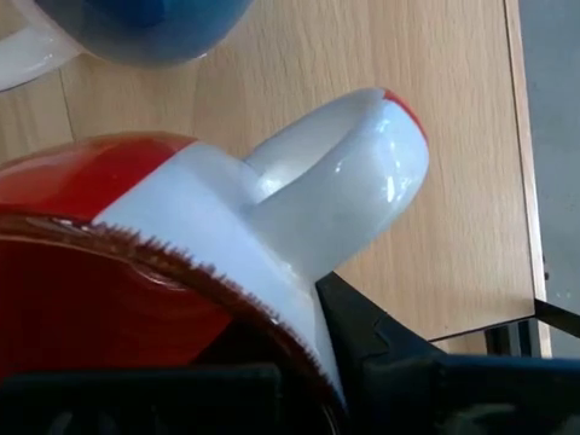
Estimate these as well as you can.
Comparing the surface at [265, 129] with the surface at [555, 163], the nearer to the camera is the surface at [265, 129].
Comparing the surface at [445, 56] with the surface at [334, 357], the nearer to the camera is the surface at [334, 357].
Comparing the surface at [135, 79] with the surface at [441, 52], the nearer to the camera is the surface at [135, 79].
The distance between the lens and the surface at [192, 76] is 151 millimetres.
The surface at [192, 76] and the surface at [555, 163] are 1346 millimetres apart.
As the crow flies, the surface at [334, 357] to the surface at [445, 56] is 150 millimetres.
